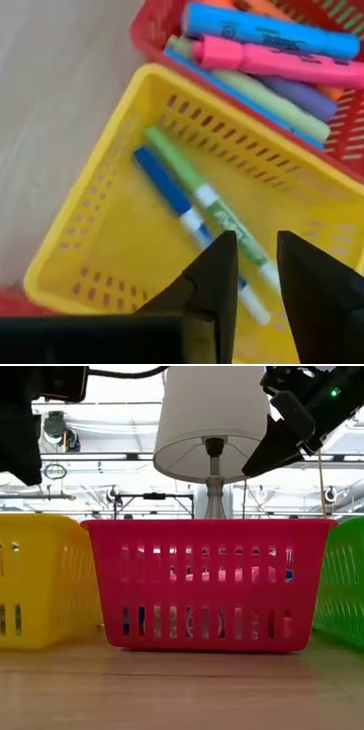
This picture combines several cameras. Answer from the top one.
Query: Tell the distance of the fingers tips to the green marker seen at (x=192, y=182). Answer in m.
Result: Approx. 0.078 m.
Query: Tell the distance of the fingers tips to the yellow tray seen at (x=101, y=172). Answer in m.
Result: Approx. 0.081 m.
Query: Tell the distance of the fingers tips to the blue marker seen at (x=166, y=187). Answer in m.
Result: Approx. 0.090 m.
